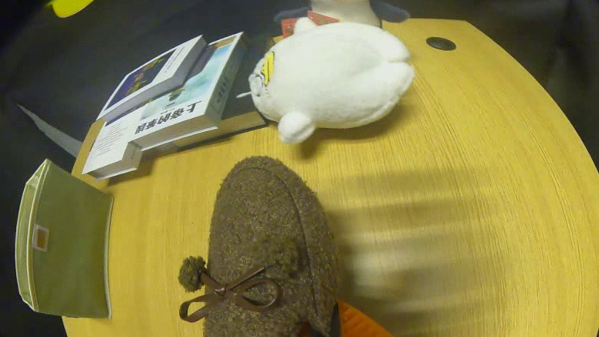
Let me know how far beyond point 132,267 point 470,45 sits along the viewing direction. In inches, please. Leave out the unit. 3.0
Let me know how far beyond point 490,283 point 146,52 sits along the viewing direction. In inches, please. Leave out the unit. 13.7
Let me know how far beyond point 468,147 point 160,235 sits along the viewing direction. In inches, please. Leave out the unit. 2.0
How far from the camera would you say point 407,158 is? In inches, please. Leave out the unit. 11.1
How far from point 490,283 is point 470,45? In inches, please. Leave out the unit. 20.2
